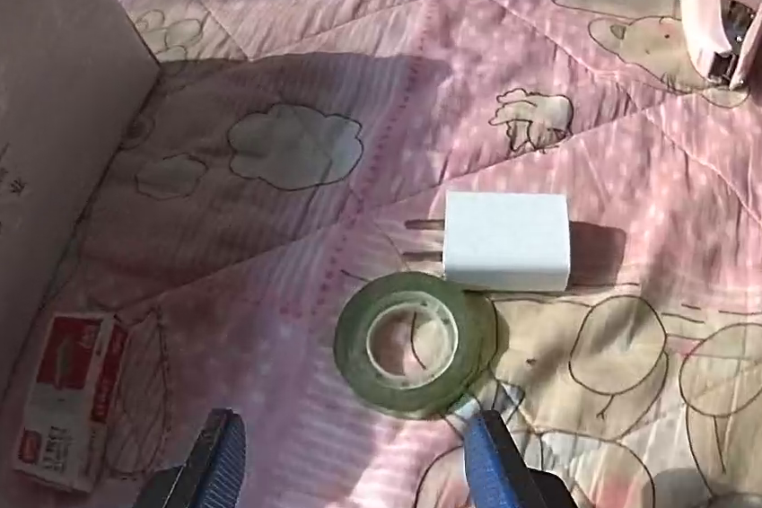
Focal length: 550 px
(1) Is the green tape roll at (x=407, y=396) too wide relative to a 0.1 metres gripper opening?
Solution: No
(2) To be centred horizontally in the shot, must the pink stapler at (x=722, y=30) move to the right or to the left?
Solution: Left
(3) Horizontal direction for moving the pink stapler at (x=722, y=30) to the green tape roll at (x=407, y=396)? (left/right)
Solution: Left
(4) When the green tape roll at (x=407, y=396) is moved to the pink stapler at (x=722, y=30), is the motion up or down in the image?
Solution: Up
